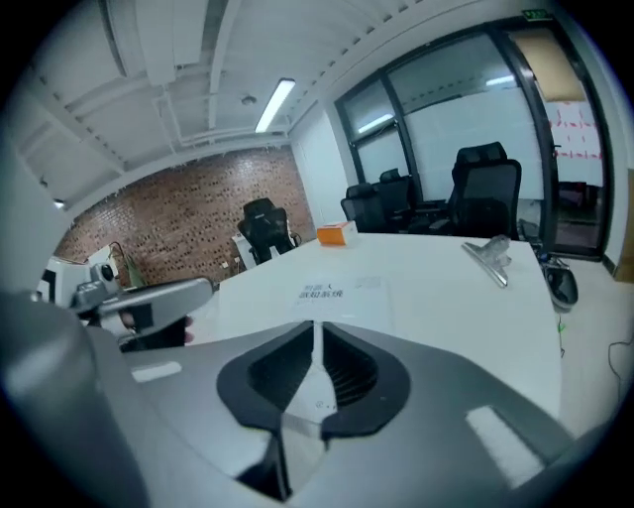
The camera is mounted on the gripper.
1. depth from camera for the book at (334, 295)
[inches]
10.9 inches.
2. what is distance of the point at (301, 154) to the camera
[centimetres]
281.3 centimetres.
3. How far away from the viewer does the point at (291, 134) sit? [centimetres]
275.8 centimetres.
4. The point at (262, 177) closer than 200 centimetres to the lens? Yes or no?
No.
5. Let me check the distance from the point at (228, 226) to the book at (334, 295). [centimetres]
283.0 centimetres.
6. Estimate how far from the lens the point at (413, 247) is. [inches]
14.3 inches.
